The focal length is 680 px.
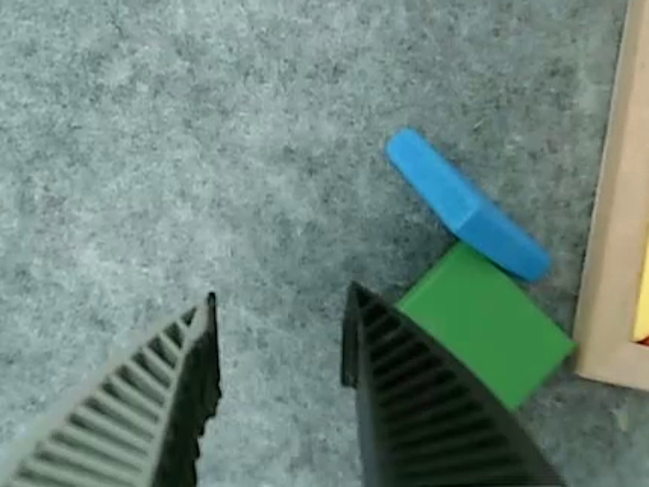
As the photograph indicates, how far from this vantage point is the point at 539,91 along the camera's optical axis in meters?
0.18

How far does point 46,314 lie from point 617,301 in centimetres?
13.6

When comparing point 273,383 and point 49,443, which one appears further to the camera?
point 273,383

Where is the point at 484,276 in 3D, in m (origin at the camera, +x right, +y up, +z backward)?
(0.037, -0.008, -0.160)

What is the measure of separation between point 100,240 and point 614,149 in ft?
0.42

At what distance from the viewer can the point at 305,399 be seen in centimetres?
16.7

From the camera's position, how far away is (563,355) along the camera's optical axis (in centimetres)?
16.2

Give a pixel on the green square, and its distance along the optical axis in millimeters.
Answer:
(485, 325), 160 millimeters

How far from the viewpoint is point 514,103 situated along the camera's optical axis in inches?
6.91

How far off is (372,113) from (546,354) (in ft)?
0.23

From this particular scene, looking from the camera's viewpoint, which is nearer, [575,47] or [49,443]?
[49,443]

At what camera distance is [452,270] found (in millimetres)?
160

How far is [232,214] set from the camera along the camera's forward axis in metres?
0.17

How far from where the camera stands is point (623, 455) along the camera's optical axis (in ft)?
0.56

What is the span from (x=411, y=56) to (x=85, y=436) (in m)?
0.12

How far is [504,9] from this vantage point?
17.7cm

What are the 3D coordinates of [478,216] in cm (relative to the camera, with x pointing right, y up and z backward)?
(3.2, 0.6, -14.4)
